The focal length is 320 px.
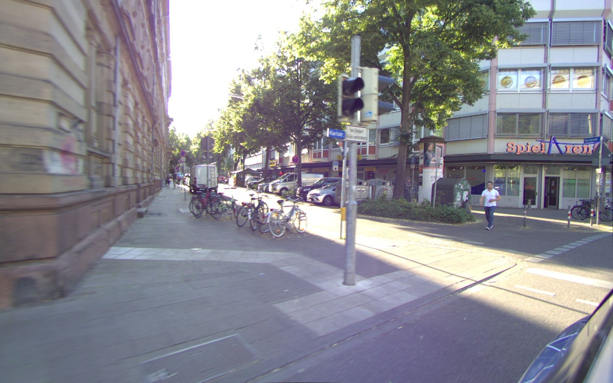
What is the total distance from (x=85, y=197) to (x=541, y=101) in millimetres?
26545

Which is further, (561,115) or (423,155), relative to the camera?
(561,115)

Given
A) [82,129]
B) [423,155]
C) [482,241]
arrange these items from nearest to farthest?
[82,129], [482,241], [423,155]

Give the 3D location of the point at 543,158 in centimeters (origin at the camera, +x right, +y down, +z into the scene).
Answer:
(1588, -185, 2091)

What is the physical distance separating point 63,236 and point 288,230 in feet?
18.1

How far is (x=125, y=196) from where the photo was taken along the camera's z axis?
9.18 metres

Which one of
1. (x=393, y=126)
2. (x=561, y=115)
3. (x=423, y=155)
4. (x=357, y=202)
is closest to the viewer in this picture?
(x=357, y=202)

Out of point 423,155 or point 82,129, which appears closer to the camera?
point 82,129

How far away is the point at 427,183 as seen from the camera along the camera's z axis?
18.4 m

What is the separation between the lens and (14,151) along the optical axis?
11.5 feet

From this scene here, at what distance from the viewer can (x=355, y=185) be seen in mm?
16466

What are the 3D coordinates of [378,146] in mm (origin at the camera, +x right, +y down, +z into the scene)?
(7208, -3781, 29960)

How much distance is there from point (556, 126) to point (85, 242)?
1062 inches

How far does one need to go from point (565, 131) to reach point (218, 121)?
42738mm

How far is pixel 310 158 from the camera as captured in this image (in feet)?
125

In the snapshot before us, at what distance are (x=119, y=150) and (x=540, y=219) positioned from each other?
16.7 meters

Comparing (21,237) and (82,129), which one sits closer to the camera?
(21,237)

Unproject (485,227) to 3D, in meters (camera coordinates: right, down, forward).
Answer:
(6.60, 1.36, 11.42)

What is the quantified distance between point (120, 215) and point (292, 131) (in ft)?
67.5

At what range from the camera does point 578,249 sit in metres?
7.52

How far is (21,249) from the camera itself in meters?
3.47

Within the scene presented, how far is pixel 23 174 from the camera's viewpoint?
11.6 feet

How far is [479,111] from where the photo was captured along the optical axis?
74.3ft
